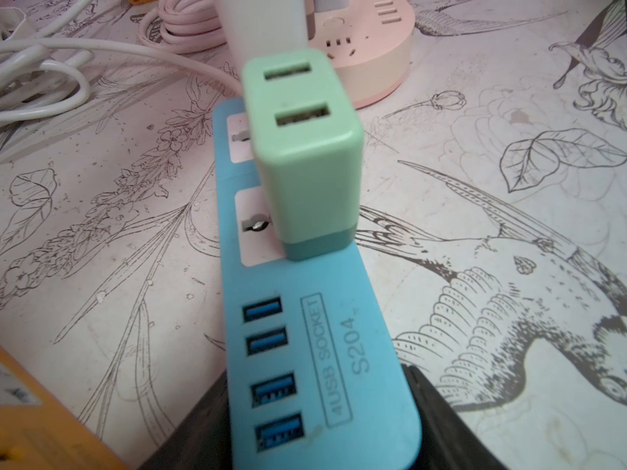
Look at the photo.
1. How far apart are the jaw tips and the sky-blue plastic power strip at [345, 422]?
Roughly 34 mm.
